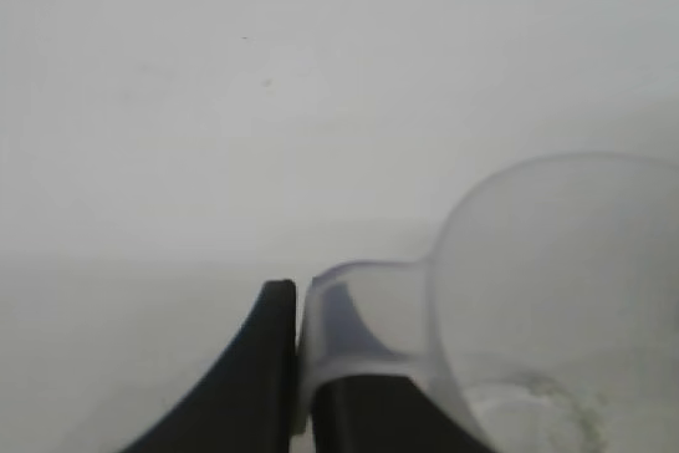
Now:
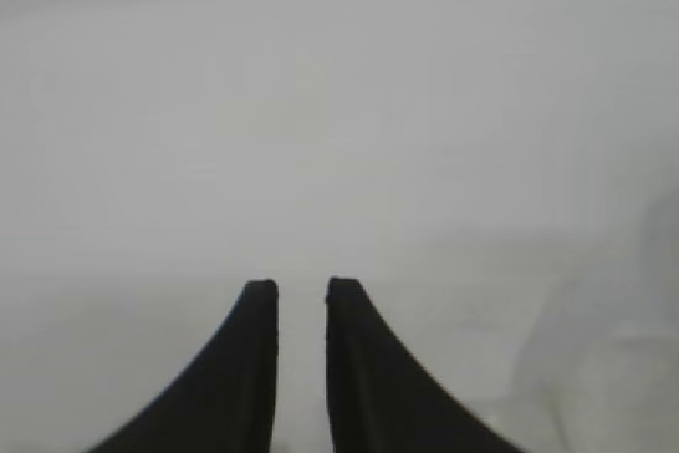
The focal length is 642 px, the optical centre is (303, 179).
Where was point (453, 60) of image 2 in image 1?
[311, 21]
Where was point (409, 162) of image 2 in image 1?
[216, 136]
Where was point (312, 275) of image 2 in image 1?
[36, 275]
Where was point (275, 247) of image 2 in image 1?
[1, 238]
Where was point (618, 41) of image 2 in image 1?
[513, 3]
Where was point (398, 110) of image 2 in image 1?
[225, 75]
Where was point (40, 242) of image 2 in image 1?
out of view
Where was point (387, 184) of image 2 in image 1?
[177, 162]
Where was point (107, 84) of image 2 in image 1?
out of view
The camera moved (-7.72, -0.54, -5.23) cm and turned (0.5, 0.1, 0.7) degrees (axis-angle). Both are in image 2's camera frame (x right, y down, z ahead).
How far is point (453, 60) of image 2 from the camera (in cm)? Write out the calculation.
In image 1: (311, 21)
Lens distortion: small
Corrected for the turn = (311, 21) rotated by (-0.5, -0.1, -0.7) degrees = (308, 27)
Parallax in x = 308 - 453 = -145 px
Pixels from centre = 308 - 303 = 5 px
Depth = (focal length × move right - pixels from centre × move ahead) / parallax = (642 × (-7.72) - 5 × (-5.23)) / (-145) = (-4956.24 - (-26.15)) / (-145) = -4930.09 / (-145) = 34.0 cm
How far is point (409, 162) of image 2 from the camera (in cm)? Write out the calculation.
In image 1: (216, 136)
Lens distortion: small
Corrected for the turn = (216, 136) rotated by (-0.5, -0.1, -0.7) degrees = (214, 143)
Parallax in x = 214 - 409 = -195 px
Pixels from centre = 214 - 303 = -89 px
Depth = (focal length × move right - pixels from centre × move ahead) / parallax = (642 × (-7.72) - (-89) × (-5.23)) / (-195) = (-4956.24 - 465.47) / (-195) = -5421.71 / (-195) = 27.8 cm
